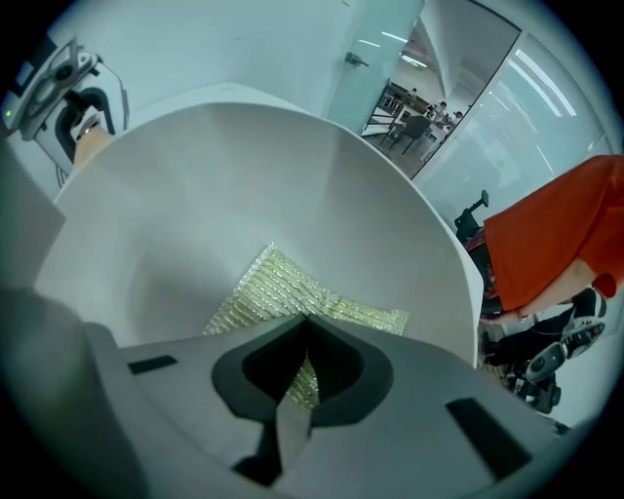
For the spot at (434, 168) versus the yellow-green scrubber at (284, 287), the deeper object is the spot at (434, 168).
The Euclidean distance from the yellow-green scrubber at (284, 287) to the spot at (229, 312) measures 5.5 cm.
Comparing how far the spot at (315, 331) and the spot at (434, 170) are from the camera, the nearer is the spot at (315, 331).
